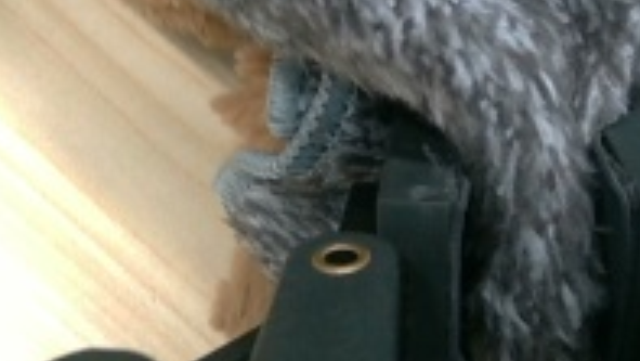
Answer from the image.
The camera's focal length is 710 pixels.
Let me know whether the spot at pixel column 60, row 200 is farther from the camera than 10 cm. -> Yes
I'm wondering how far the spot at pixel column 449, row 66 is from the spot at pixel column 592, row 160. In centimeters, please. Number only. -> 2.3
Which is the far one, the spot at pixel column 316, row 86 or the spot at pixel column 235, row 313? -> spot at pixel column 235, row 313
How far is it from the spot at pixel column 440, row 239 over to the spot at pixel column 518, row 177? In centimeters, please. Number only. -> 1.2
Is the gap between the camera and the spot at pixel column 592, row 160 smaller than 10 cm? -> Yes
